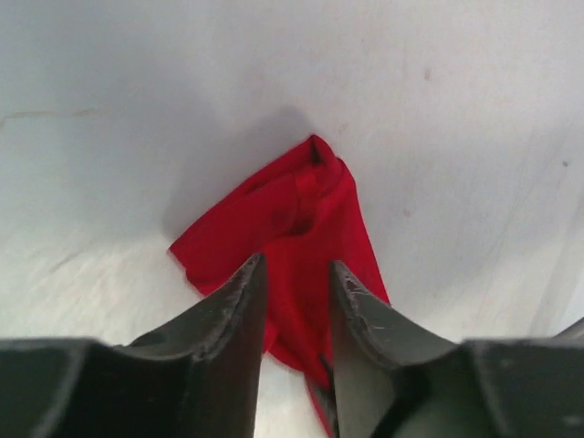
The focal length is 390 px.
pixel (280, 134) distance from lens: 16 centimetres
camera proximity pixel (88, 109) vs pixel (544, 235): Pixel (88, 109)
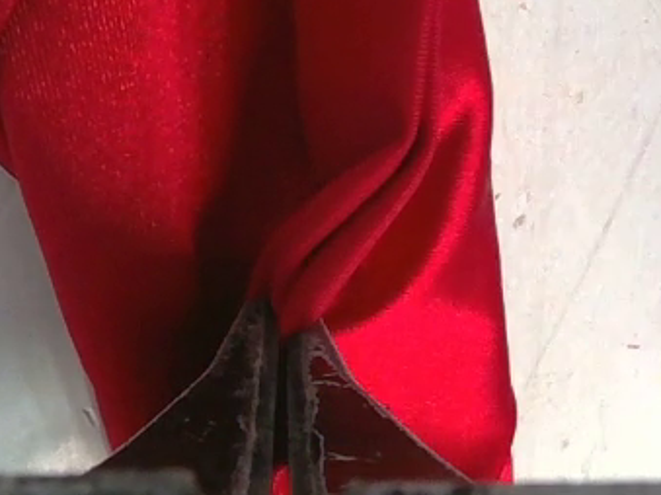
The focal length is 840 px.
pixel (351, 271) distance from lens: 14 centimetres
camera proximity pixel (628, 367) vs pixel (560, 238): Pixel (560, 238)
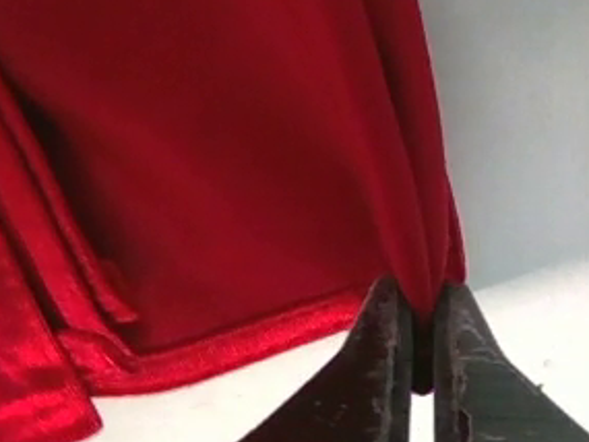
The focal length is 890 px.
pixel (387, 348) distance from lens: 11 centimetres
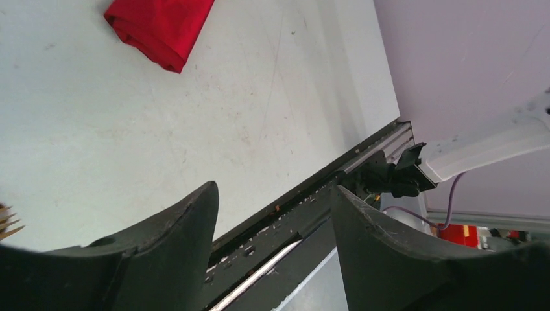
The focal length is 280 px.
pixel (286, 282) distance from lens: 44 centimetres
